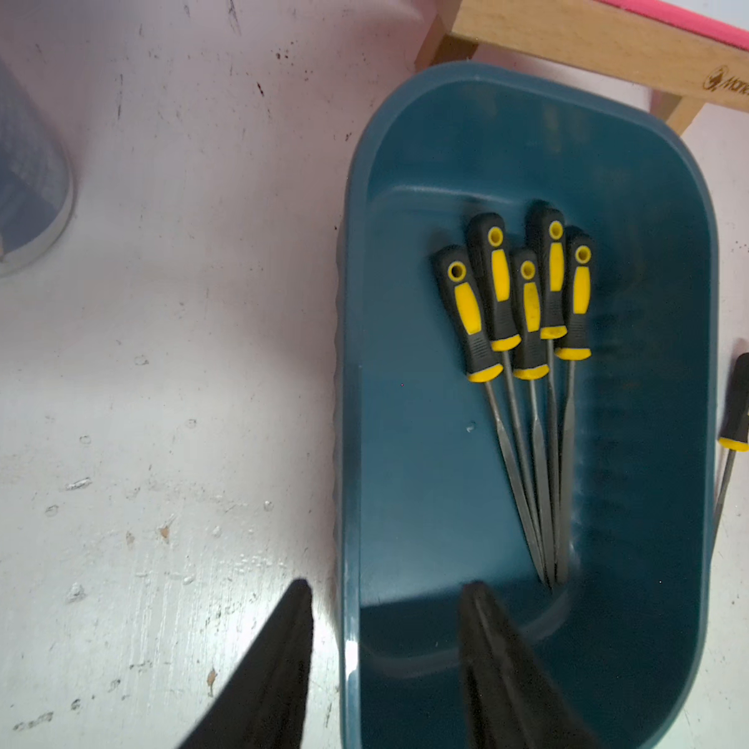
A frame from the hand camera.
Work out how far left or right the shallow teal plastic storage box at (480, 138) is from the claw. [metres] right by 0.039
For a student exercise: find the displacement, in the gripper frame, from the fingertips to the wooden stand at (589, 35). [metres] right by 0.080, up by 0.123, forward by 0.139
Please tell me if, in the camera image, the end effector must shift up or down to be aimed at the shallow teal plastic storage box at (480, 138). up
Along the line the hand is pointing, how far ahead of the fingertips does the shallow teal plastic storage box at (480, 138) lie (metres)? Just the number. 0.130
